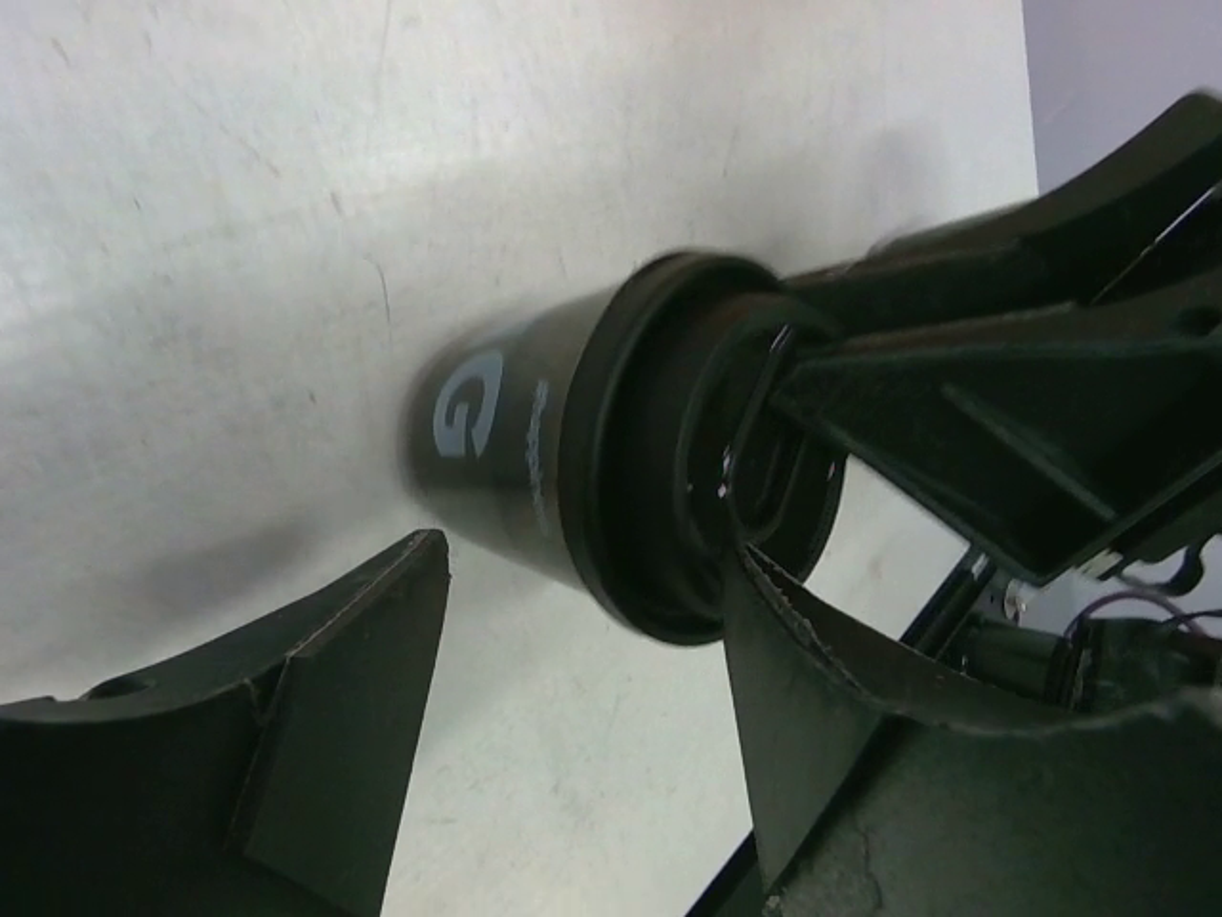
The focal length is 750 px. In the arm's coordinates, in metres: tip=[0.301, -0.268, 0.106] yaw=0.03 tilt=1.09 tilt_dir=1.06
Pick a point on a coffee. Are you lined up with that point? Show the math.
Coffee: at (547, 449)
Going straight down, the gripper lands at: (581, 553)
Offset right in the picture ≈ -0.005 m
Offset up in the picture ≈ 0.021 m
Picture right, in the arm's axes = (cos(yaw), sin(yaw)) = (cos(0.03), sin(0.03)) = (1.000, 0.030)
Picture up, in the arm's axes = (-sin(yaw), cos(yaw)) = (-0.030, 1.000)
Move = offset right · picture right + offset up · picture up = -0.005 · (1.000, 0.030) + 0.021 · (-0.030, 1.000) = (-0.006, 0.021) m
New position = tip + move = (0.301, -0.268) + (-0.006, 0.021) = (0.295, -0.247) m
Length of the move = √((-0.006)² + 0.021²) = 0.022 m
Lined up (within 0.02 m)? 0.022 ≥ 0.02, so no
